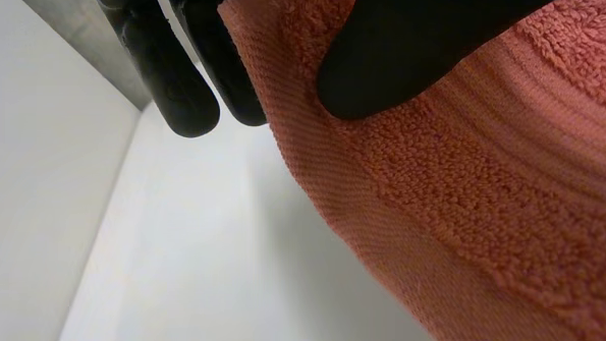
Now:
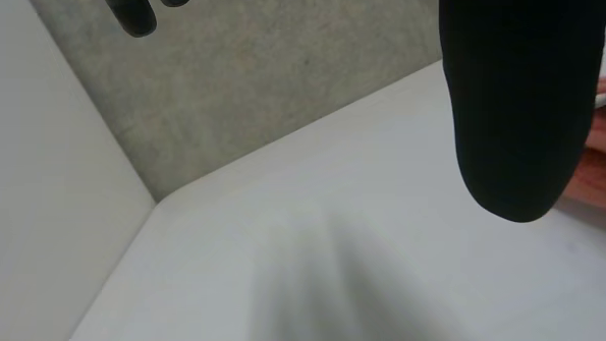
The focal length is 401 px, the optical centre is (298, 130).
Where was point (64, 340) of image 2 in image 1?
[75, 284]
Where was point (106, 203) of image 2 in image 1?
[80, 119]
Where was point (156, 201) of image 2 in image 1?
[140, 109]
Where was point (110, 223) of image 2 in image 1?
[92, 141]
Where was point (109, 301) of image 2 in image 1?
[117, 229]
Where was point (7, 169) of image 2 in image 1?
out of view
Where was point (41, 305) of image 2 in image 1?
[31, 252]
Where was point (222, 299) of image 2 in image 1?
[264, 201]
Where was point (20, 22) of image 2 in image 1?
out of view
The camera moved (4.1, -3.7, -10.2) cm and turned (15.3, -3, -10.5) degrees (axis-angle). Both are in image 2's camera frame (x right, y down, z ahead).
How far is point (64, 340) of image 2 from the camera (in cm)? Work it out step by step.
Match in image 1: (75, 284)
Lens distortion: small
Corrected for the turn = (75, 284) rotated by (-15.3, 3, 10.5) degrees = (37, 367)
Parallax in x = 37 - 64 = -27 px
Pixels from centre = 37 - 298 = -261 px
Depth = (focal length * move right - pixels from centre * move ahead) / parallax = (401 * 4.1 - (-261) * (-10.2)) / (-27) = (1644.1 - 2662.2) / (-27) = -1018.1 / (-27) = 37.7 cm
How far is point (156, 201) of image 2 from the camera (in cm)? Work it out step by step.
Match in image 1: (140, 109)
Lens distortion: small
Corrected for the turn = (140, 109) rotated by (-15.3, 3, 10.5) degrees = (159, 189)
Parallax in y = 189 - 201 = -12 px
Pixels from centre = 189 - 130 = 59 px
Depth = (focal length * move down - pixels from centre * move ahead) / parallax = (401 * (-3.7) - 59 * (-10.2)) / (-12) = (-1483.7 - (-601.8)) / (-12) = -881.9 / (-12) = 73.5 cm
